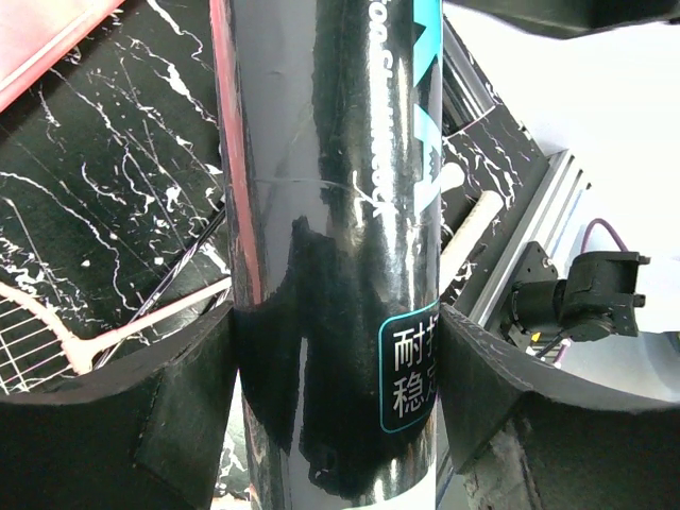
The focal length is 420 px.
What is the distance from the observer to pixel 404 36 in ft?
0.33

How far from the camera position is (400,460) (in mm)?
116

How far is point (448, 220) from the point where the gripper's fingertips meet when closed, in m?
0.38

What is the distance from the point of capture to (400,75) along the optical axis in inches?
3.98

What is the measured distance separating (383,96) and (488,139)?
0.52 m

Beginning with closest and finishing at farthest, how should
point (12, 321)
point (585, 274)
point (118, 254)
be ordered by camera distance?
point (12, 321), point (118, 254), point (585, 274)

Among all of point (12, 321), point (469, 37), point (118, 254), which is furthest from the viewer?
point (469, 37)

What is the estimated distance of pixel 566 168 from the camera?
67.1cm

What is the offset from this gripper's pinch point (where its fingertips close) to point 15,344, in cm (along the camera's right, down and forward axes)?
(-20.4, 3.5, 10.9)

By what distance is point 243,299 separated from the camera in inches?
4.64

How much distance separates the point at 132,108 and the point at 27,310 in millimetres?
169

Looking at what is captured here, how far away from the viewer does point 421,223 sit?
0.365 feet

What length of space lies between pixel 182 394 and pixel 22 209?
28.9cm

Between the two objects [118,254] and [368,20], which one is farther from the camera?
[118,254]

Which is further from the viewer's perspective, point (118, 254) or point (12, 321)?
point (118, 254)

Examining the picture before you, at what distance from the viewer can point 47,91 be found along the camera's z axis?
298mm

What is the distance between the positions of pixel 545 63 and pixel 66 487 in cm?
72.7

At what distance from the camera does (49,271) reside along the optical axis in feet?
0.92

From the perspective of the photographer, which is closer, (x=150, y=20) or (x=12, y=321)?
(x=12, y=321)

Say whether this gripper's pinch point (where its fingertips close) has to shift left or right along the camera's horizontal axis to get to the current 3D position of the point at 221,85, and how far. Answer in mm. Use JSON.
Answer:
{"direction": "left", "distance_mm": 31}

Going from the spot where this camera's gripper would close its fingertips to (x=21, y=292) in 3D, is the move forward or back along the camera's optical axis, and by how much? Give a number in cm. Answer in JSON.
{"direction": "forward", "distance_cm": 11.2}

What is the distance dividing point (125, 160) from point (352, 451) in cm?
29.7

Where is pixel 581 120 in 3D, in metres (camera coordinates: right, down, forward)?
(0.375, -0.216, 0.640)

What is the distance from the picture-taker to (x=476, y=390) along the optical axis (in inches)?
2.87

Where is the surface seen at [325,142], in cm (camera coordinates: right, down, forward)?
(-0.4, -2.8, 10.0)

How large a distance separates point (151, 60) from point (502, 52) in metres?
0.51

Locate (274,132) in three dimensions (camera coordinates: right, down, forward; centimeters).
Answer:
(-1.7, -3.1, 10.3)
